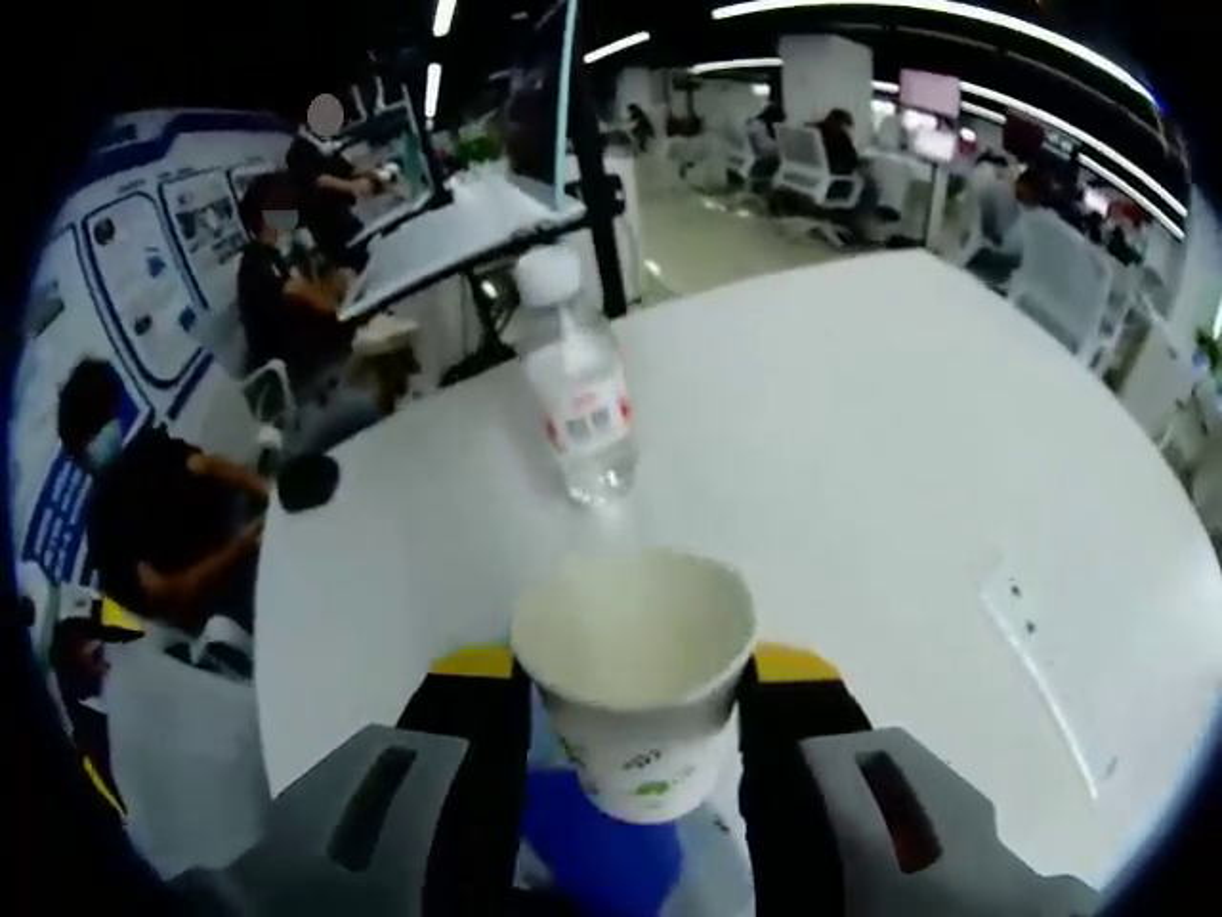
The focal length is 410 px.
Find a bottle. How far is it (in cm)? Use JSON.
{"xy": [566, 348], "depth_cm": 20.0}
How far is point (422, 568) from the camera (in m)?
0.277
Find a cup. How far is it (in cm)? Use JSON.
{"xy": [625, 625], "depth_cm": 9.5}
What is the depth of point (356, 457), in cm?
37.0
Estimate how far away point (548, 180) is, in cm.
32.1
